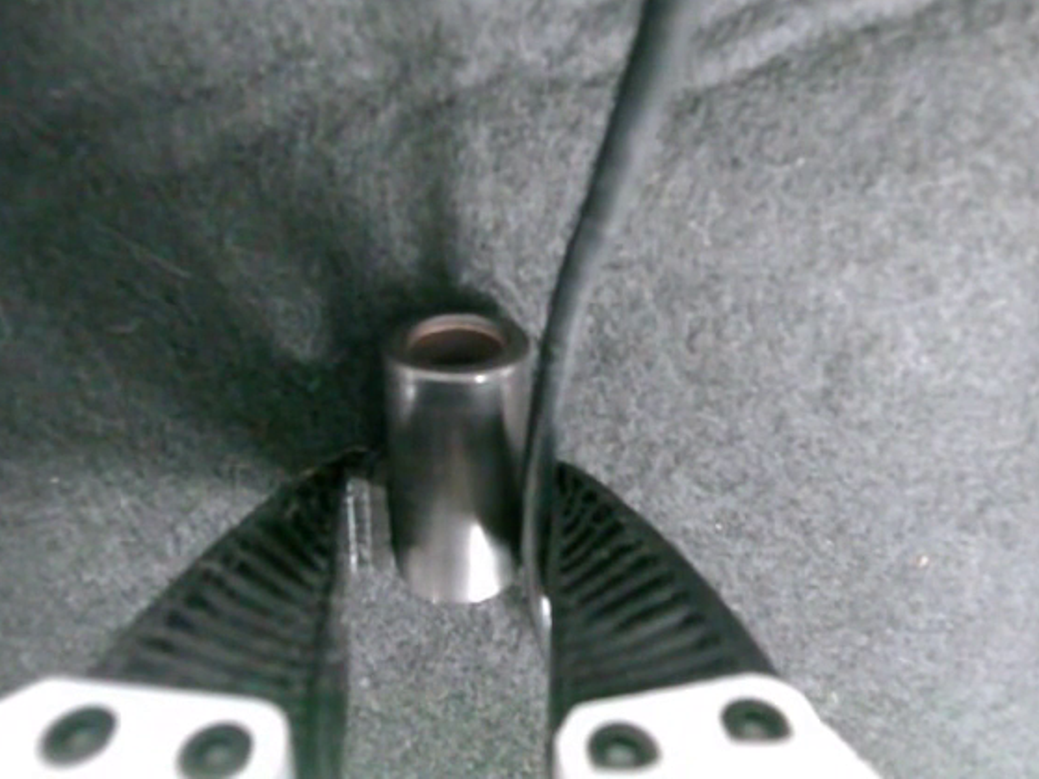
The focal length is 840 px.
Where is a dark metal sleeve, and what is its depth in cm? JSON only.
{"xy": [456, 445], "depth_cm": 11.5}
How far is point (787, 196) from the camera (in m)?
0.150
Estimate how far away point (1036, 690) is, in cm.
20.0
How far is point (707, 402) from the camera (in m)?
0.168
